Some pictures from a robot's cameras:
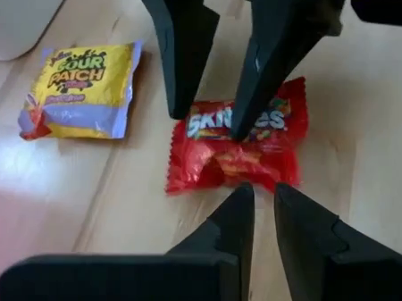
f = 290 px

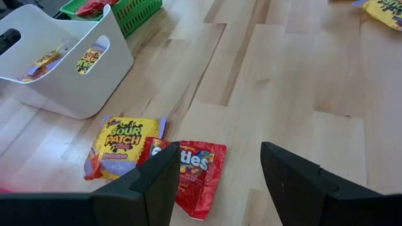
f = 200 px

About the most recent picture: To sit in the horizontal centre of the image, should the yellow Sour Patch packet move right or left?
right
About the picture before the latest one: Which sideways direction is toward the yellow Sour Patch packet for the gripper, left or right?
left
